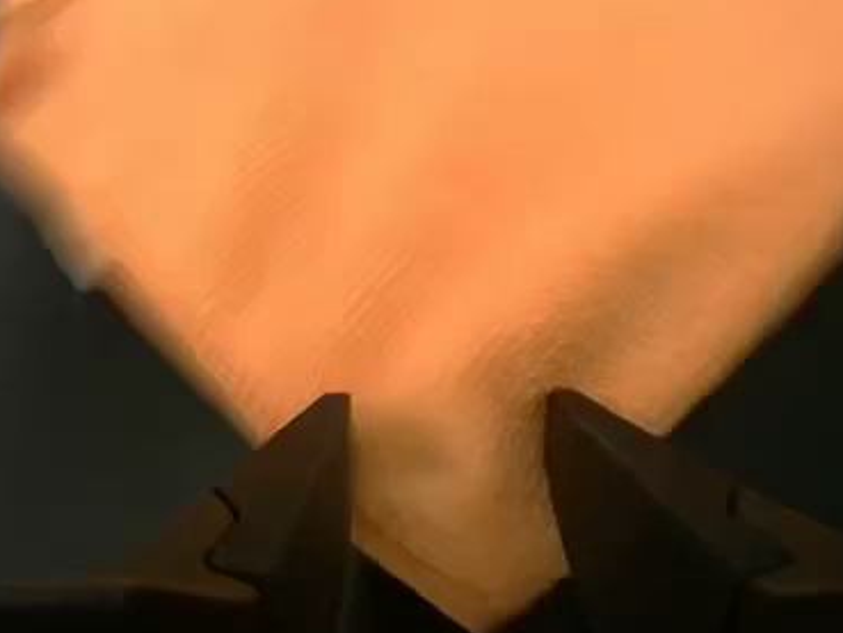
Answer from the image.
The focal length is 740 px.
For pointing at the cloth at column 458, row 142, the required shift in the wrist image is up.
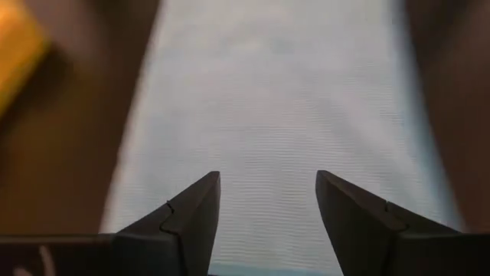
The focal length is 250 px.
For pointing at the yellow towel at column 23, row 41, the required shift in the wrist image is up.
